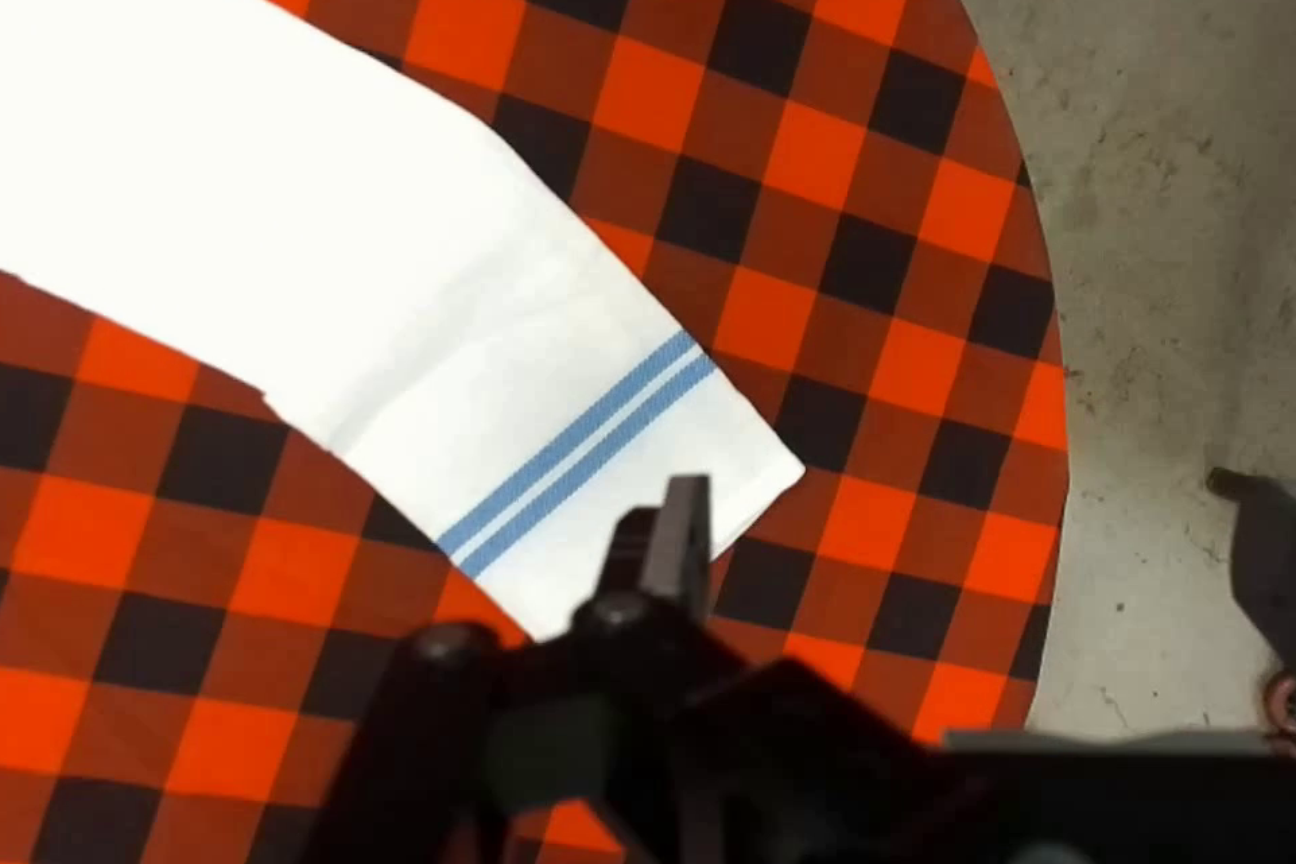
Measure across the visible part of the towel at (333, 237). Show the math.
Actual span ≈ 14.0 cm
Opposite edges: (241, 379), (429, 90)
Span in the image = sqrt((429 - 241)^2 + (379 - 90)^2) = 345 px
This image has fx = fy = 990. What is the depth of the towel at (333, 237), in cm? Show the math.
Distance = focal length * actual span / span in the image = 990 * 14.0 / 345 = 40.2 cm
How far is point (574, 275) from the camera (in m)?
0.43
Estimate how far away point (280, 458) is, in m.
0.41
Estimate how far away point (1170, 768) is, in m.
0.10
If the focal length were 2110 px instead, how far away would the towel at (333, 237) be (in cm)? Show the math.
Distance = focal length * actual span / span in the image = 2110 * 14.0 / 345 = 85.6 cm
